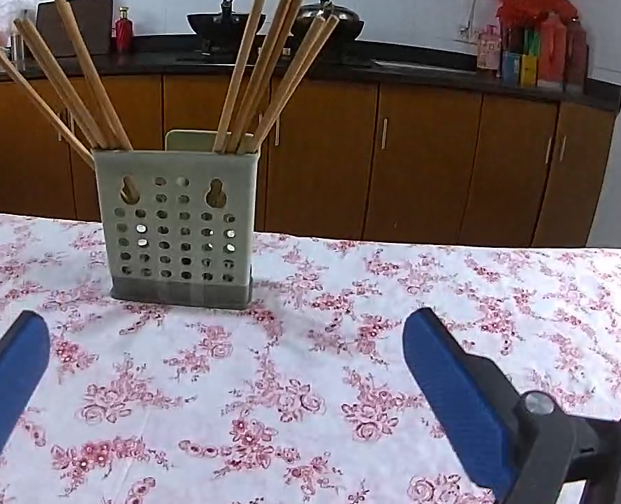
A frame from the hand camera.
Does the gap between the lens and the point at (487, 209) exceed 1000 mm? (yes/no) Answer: Yes.
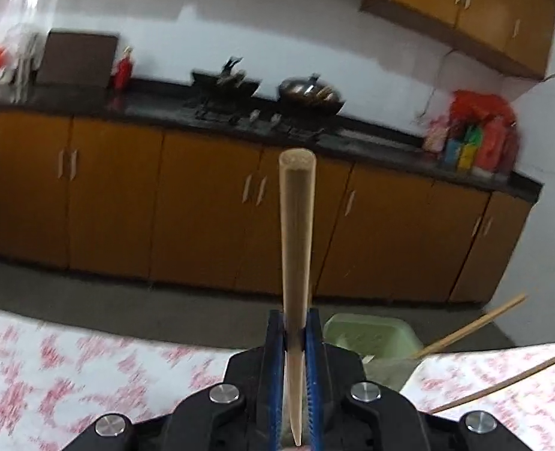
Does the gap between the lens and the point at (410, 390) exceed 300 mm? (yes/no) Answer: Yes.
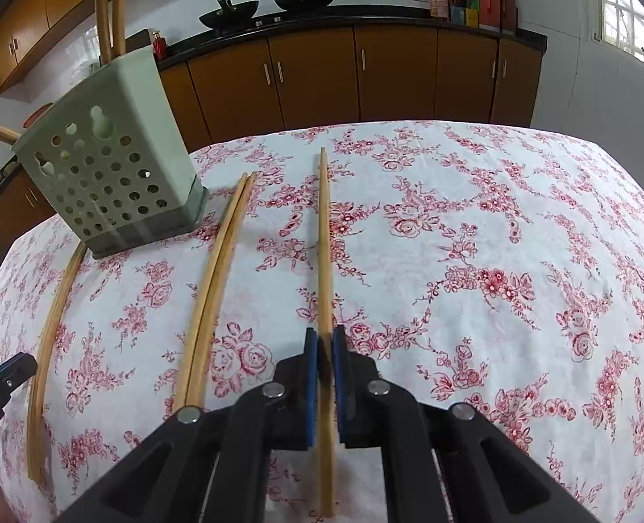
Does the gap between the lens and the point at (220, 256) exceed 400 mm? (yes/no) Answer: No.
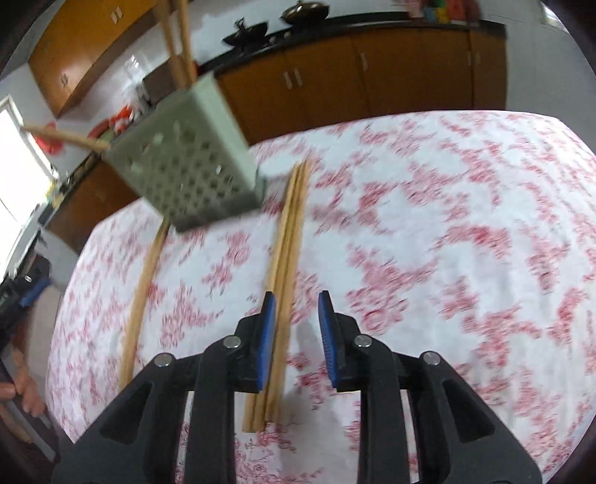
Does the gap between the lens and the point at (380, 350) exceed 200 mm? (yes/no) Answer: No.
